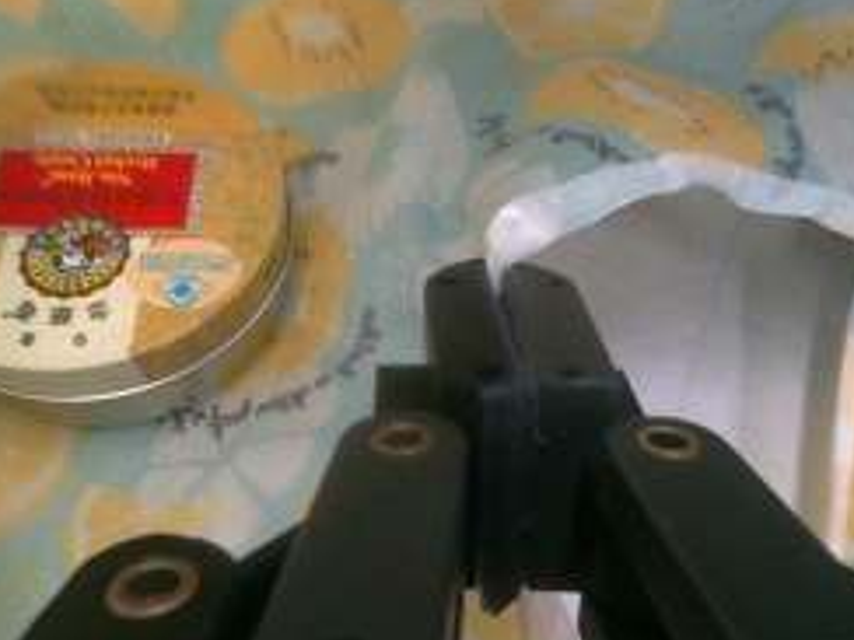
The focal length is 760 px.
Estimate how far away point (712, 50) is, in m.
0.196
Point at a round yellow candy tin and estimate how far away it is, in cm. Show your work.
Location: (89, 229)
Edge pixels: (85, 68), (85, 421)
Size in pixels = 421 − 68 = 353 px
True size ≈ 6.8 cm
Depth = focal length × true size / size in pixels = 760 × 6.8 / 353 = 14.6 cm
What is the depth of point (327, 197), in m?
0.172
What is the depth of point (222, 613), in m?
0.061
